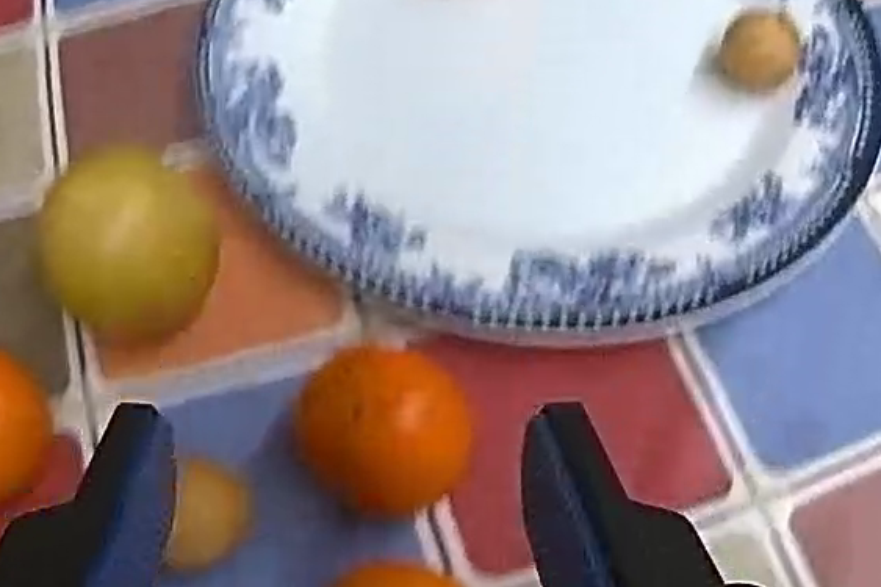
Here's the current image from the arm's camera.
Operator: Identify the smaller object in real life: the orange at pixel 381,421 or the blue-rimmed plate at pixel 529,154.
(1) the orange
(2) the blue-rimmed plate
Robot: (1)
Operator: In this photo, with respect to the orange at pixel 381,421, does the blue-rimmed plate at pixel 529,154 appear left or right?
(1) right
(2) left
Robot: (1)
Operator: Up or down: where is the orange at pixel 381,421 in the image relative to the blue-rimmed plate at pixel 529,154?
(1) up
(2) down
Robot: (2)
